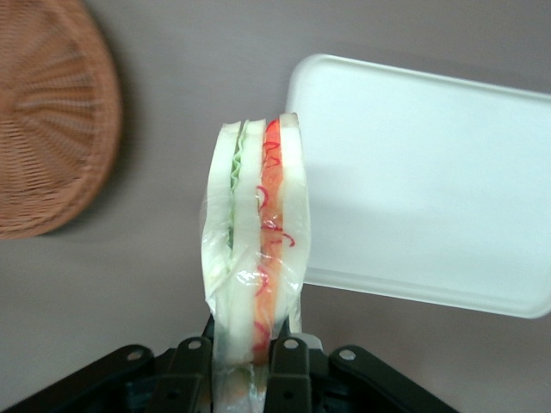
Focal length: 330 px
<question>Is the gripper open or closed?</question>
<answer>The gripper is closed around the wrapped sandwich.</answer>
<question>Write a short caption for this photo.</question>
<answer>A robot gripper holds a wrapped sandwich above a gray surface with a white tray and a round woven item.</answer>
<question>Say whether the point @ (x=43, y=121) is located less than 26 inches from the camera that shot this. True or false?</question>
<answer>true</answer>
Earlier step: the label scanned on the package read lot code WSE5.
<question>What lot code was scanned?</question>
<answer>WSE5</answer>
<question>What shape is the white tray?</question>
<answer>The white tray is a rectangle with rounded corners.</answer>
